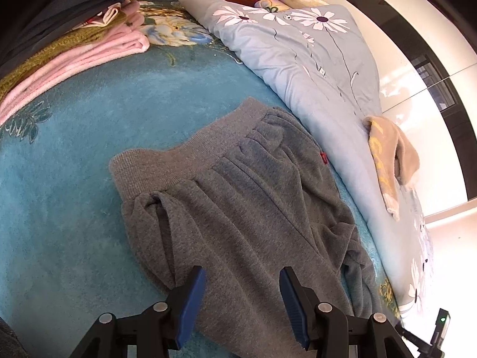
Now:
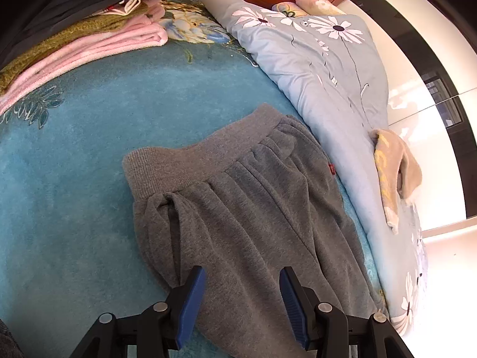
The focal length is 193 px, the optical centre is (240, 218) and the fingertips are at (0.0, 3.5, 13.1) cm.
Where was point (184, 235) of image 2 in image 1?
[174, 230]
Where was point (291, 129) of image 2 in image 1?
[278, 120]
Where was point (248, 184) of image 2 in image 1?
[237, 178]
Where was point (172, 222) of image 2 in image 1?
[161, 220]
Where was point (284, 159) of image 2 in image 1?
[272, 150]
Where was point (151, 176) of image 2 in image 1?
[137, 177]
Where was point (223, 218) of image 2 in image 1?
[212, 214]
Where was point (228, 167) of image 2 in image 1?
[214, 163]
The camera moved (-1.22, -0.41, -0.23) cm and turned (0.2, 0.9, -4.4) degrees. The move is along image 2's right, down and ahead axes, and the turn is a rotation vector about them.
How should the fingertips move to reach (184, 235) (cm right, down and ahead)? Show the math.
Same point in image 1: (174, 230)
Lens distortion: too large to triangulate
Depth by eye ≈ 13.6 cm
Right of the camera = (x - centre x) * depth / focal length = (184 - 240) * 13.6 / 193 = -3.9 cm
Down from the camera = (y - centre y) * depth / focal length = (235 - 218) * 13.6 / 193 = 1.2 cm
Offset = (right, down, depth) - fingertips = (-3.9, 1.2, 13.6) - (0.0, 3.5, 13.1) = (-3.9, -2.3, 0.5) cm
Between the fingers? no
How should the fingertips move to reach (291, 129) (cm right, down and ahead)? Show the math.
Same point in image 1: (278, 120)
Lens distortion: too large to triangulate
Depth by eye ≈ 25.0 cm
Right of the camera ≈ 7.4 cm
Down from the camera ≈ -12.9 cm
Offset = (right, down, depth) - fingertips = (7.4, -12.9, 25.0) - (0.0, 3.5, 13.1) = (7.4, -16.4, 11.9) cm
Between the fingers? no
